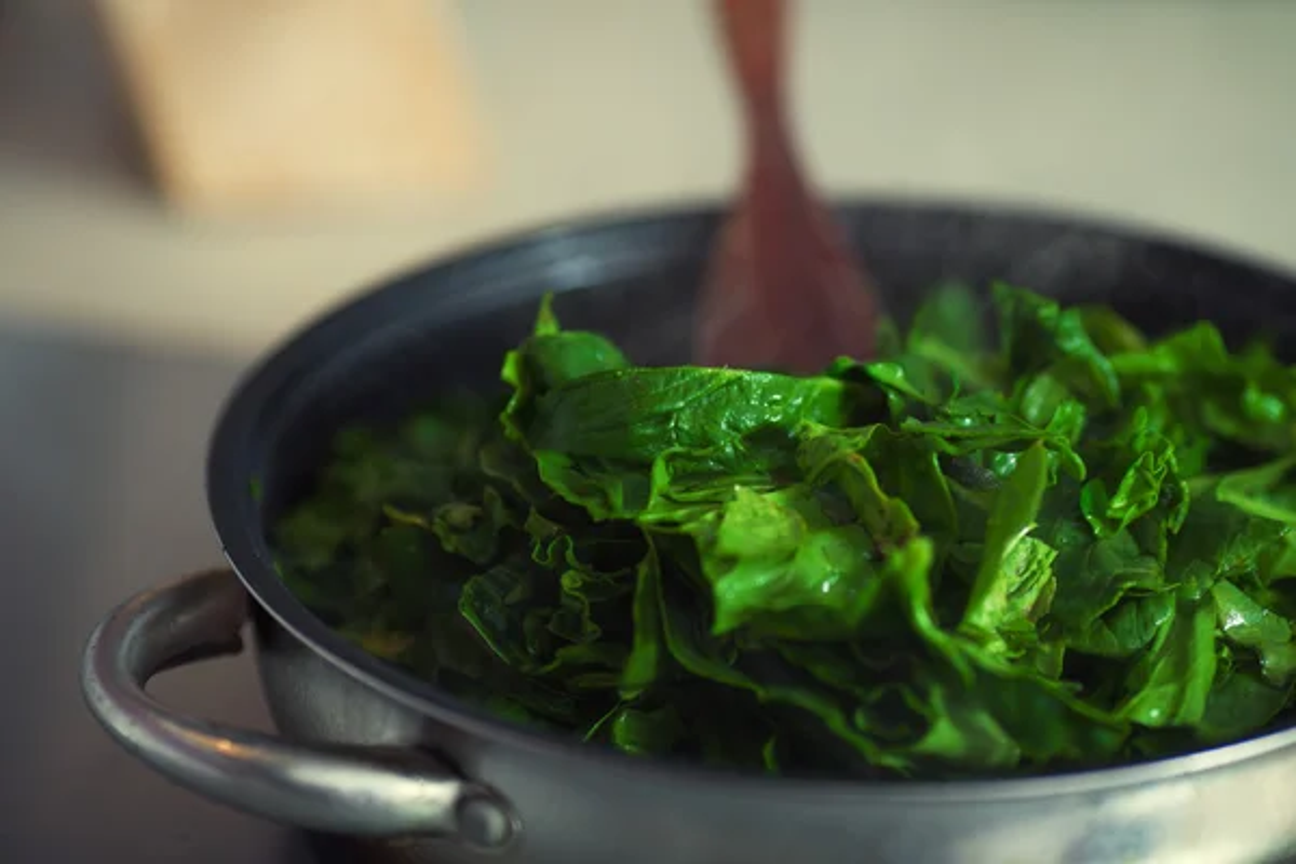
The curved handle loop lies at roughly 41 centimetres from the camera.
